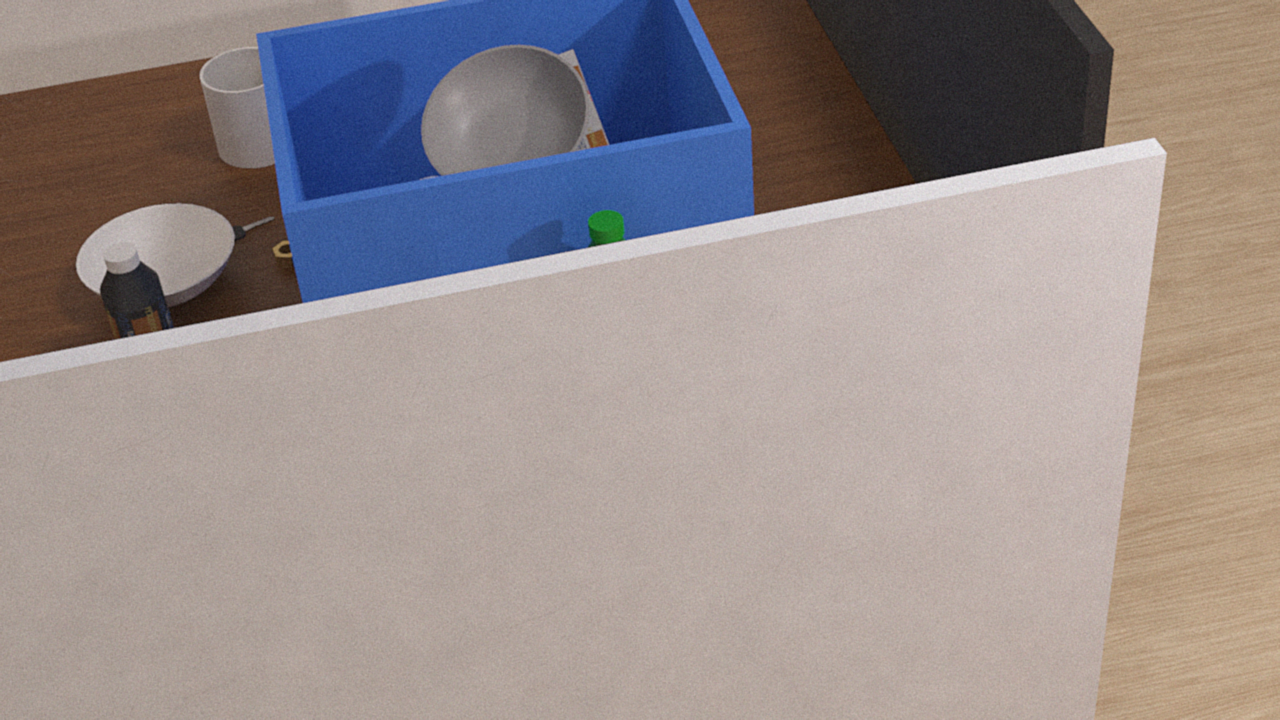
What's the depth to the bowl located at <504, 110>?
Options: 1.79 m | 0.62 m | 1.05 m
1.79 m
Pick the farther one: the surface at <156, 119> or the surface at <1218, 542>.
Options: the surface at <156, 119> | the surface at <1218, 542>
the surface at <1218, 542>
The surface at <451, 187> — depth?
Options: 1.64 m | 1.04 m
1.64 m
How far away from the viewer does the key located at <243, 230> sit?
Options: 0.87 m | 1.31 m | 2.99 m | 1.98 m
1.98 m
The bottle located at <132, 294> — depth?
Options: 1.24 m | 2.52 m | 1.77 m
1.77 m
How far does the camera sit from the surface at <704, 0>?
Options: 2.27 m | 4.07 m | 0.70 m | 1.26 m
2.27 m
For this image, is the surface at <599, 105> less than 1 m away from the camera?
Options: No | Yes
No
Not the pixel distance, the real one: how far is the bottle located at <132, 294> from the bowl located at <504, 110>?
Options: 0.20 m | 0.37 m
0.37 m
